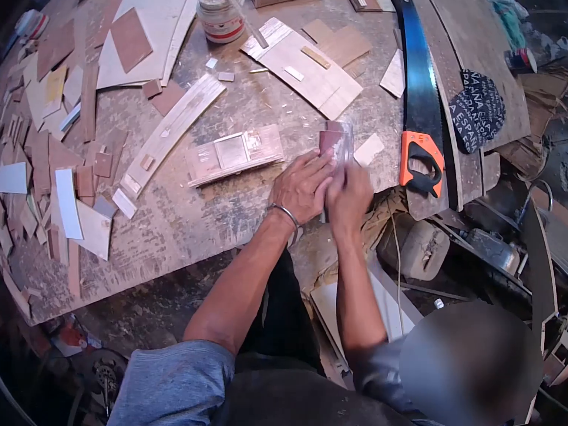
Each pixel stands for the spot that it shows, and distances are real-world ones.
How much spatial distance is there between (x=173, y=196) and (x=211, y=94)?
0.668ft

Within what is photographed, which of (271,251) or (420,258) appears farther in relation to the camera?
(420,258)

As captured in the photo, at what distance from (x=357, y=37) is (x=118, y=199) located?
60.6 cm

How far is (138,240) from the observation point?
412 millimetres

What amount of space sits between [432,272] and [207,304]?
113.1cm

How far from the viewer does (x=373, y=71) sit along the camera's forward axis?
0.395 meters

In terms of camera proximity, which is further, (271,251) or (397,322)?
(397,322)

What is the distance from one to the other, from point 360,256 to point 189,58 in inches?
19.38

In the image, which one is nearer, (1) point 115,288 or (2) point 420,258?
(1) point 115,288

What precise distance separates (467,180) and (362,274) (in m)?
0.443

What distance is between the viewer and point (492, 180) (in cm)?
49.6

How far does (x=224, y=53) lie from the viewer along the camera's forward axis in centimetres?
35.1

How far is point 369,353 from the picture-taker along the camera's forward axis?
279mm

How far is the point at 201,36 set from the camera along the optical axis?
331 millimetres

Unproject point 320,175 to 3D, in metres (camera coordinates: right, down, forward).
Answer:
(0.064, -0.067, 0.395)

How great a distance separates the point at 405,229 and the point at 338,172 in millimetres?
801

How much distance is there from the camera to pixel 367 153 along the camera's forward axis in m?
0.431

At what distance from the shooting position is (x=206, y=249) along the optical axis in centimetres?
43.9

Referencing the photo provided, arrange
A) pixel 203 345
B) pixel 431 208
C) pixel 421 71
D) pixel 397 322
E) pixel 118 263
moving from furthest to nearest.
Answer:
pixel 397 322
pixel 431 208
pixel 118 263
pixel 421 71
pixel 203 345

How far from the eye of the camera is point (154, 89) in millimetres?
332

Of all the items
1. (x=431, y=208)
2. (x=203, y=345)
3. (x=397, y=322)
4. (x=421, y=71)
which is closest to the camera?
(x=203, y=345)

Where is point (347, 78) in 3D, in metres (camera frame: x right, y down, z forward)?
(0.119, -0.264, 0.376)

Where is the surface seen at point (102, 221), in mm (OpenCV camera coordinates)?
(-388, 12, 371)
